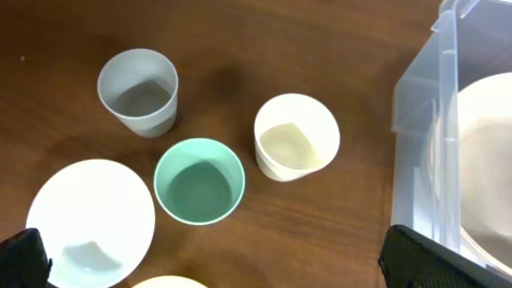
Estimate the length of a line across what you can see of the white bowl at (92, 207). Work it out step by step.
Real size ≈ 12.0 cm
Opposite edges: (70, 166), (117, 282)
Size in the image = √((117 − 70)² + (282 − 166)²) = 125 px
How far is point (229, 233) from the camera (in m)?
0.372
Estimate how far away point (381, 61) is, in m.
0.453
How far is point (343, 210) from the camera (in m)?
0.380
